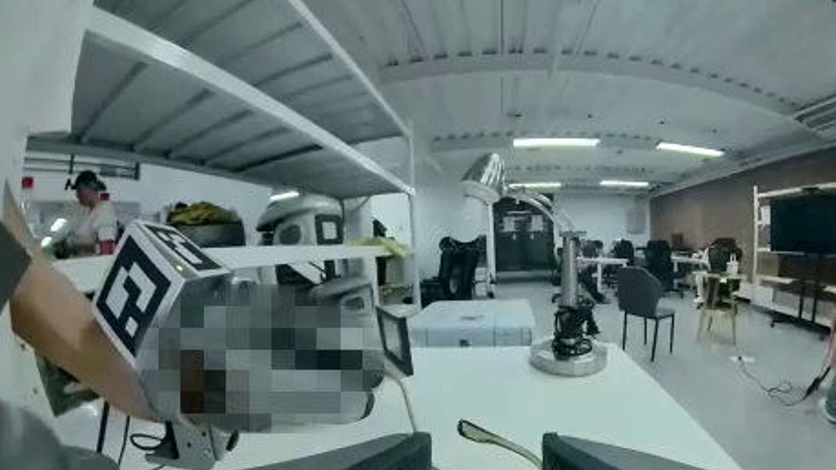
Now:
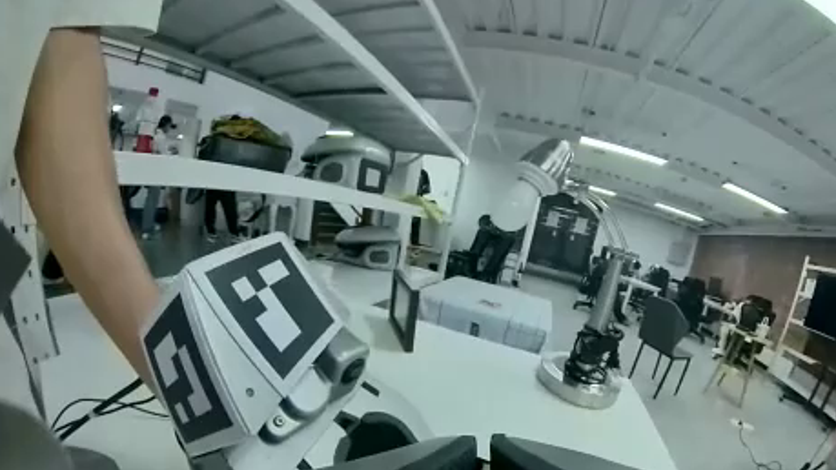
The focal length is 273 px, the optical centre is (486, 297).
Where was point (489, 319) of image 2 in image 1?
[474, 332]
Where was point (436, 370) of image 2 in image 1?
[440, 383]
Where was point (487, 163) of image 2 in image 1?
[432, 188]
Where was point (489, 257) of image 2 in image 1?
[458, 277]
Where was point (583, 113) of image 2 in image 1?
[509, 118]
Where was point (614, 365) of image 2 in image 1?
[595, 332]
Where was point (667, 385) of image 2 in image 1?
[660, 345]
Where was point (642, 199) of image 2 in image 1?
[586, 182]
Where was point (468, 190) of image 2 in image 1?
[422, 218]
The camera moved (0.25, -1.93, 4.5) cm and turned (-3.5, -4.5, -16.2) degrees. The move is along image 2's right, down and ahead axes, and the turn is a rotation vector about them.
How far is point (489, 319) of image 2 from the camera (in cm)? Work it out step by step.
Match in image 1: (474, 332)
Lens distortion: small
With the camera's turn undone = (474, 332) rotated by (3.5, 4.5, 16.2) degrees = (488, 314)
Disparity in y = 314 - 319 = -5 px, too small to triangulate
Estimated depth ~ 114.7 cm
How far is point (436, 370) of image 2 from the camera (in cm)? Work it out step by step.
Match in image 1: (440, 383)
Lens distortion: small
With the camera's turn undone = (440, 383) rotated by (3.5, 4.5, 16.2) degrees = (443, 352)
Disparity in y = 352 - 370 = -18 px
Pixels from centre = 352 - 297 = 55 px
Depth = (focal length * move down - pixels from centre * move ahead) / disparity = (273 * (-1.93) - 55 * 4.5) / (-18) = (-526.89 - 247.5) / (-18) = -774.39 / (-18) = 43.0 cm
